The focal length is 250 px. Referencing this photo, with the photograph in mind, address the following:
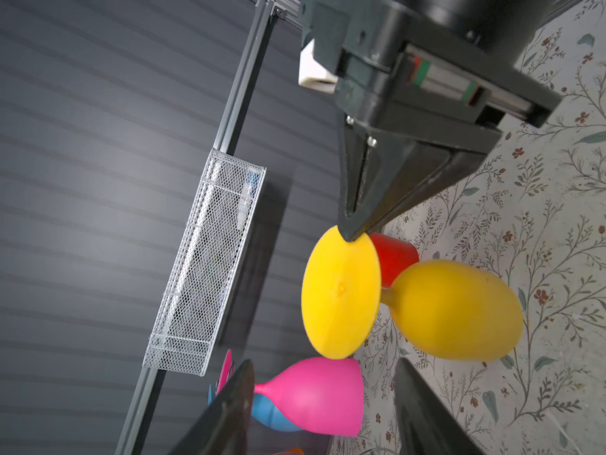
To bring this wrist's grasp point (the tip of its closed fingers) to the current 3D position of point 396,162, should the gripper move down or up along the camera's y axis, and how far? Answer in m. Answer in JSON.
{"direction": "up", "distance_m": 0.075}

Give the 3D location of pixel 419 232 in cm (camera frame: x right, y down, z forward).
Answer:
(25.7, 1.1, 54.4)

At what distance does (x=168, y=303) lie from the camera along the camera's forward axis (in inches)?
20.40

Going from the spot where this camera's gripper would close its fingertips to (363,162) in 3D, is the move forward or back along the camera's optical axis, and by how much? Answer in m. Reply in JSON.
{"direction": "forward", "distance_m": 0.048}

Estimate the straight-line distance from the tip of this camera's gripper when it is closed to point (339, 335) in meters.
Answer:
0.055

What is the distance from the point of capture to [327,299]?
0.541 ft

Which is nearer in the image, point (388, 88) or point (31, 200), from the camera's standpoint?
point (388, 88)

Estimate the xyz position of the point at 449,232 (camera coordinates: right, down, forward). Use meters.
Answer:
(0.280, 0.009, 0.464)

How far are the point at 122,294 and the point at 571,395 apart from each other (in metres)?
0.739

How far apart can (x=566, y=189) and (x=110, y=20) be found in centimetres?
84.5

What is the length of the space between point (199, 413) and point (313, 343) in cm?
61.5

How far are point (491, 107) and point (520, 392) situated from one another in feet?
1.203

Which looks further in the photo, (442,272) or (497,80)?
(442,272)

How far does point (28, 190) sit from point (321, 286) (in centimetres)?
64.3

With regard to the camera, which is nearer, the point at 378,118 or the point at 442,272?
the point at 378,118

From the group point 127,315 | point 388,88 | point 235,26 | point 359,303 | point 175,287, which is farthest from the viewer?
point 235,26

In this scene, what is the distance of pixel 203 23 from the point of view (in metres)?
0.598

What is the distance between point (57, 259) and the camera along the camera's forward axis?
53.9 centimetres

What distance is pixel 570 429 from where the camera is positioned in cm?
24.4

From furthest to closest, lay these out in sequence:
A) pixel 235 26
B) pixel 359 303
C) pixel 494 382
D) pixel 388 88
1. pixel 235 26
2. pixel 494 382
3. pixel 359 303
4. pixel 388 88

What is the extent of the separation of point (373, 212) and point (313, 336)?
8.8 centimetres

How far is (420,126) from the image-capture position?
0.261ft

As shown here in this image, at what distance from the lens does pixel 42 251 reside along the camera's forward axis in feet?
1.749

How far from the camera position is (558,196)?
0.308 metres

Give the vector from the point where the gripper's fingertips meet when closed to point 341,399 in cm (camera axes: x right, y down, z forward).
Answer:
(3.9, 13.4, 19.8)

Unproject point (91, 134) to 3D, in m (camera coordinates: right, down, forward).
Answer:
(-0.421, -0.173, 0.547)

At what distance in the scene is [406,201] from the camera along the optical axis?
120 mm
